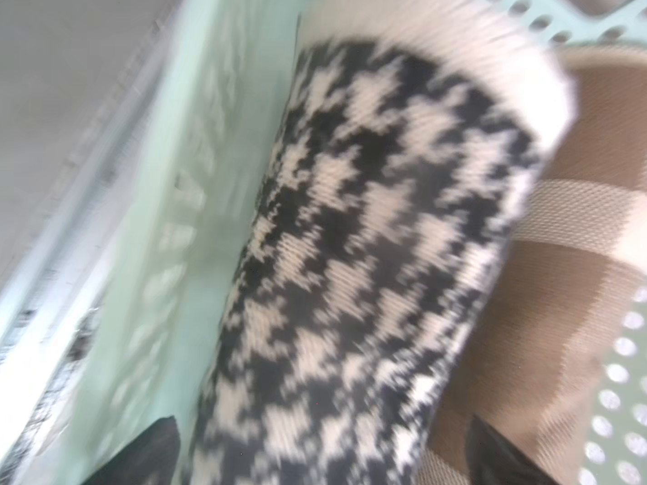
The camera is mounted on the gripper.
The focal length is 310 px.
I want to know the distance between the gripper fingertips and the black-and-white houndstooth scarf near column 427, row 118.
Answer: 8.8 cm
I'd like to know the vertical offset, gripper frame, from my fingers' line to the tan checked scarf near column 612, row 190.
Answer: up: 4.7 cm
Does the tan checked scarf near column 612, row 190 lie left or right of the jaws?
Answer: right
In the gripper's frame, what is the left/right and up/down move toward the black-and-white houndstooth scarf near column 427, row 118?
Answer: right: 2.6 cm, then up: 8.1 cm
